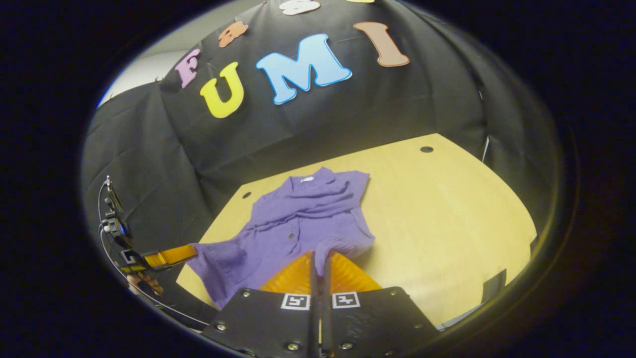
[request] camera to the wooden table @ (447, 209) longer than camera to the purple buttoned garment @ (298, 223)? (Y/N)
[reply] N
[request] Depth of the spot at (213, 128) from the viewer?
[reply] Approximately 0.684 m
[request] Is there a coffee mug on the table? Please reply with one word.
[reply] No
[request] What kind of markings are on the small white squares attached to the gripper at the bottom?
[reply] They have blocky black-and-white patterns, like printed square tracking tags.
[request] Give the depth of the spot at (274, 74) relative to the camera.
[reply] Approximately 0.502 m
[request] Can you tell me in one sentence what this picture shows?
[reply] A fisheye view shows a gripper with orange fingers at a purple garment on a light wooden table, with colorful cutout letters on a black cloth backdrop behind it.
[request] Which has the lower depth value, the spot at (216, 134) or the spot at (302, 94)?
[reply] The spot at (302, 94)
